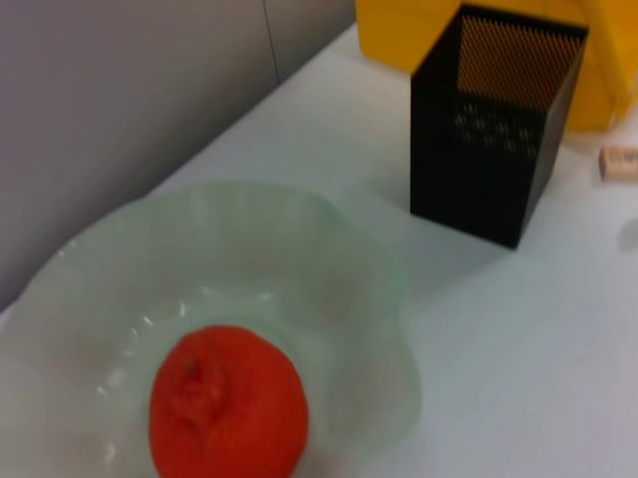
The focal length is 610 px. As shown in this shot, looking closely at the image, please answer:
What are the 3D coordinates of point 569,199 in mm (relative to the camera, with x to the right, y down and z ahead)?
(164, -27, 389)

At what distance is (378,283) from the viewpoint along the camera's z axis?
1.029 ft

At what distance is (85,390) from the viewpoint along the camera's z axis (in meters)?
0.333

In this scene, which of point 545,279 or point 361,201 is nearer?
point 545,279

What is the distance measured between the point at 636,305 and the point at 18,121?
377mm

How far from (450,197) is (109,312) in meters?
0.210

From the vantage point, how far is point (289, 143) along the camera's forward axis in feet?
1.483

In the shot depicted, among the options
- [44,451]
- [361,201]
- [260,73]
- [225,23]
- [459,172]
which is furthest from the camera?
[260,73]

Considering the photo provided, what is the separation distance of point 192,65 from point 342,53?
12.6cm

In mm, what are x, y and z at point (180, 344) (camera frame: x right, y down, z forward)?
(-62, 49, 290)

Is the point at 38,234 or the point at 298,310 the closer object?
the point at 298,310

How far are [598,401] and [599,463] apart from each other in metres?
0.032

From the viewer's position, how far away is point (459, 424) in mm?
314

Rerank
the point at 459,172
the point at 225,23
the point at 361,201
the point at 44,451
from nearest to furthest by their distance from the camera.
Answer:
the point at 44,451 < the point at 459,172 < the point at 361,201 < the point at 225,23

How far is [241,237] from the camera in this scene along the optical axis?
14.29 inches

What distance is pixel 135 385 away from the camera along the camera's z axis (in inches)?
13.59

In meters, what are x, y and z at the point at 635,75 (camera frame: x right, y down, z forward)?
(0.193, -0.100, 0.367)

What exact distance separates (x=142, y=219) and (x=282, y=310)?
98 millimetres

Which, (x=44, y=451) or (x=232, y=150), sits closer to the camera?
(x=44, y=451)

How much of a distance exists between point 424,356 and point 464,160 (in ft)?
0.362

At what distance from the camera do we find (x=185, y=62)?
45.4cm

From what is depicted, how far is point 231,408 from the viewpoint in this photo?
0.273 meters

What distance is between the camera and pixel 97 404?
1.095 ft
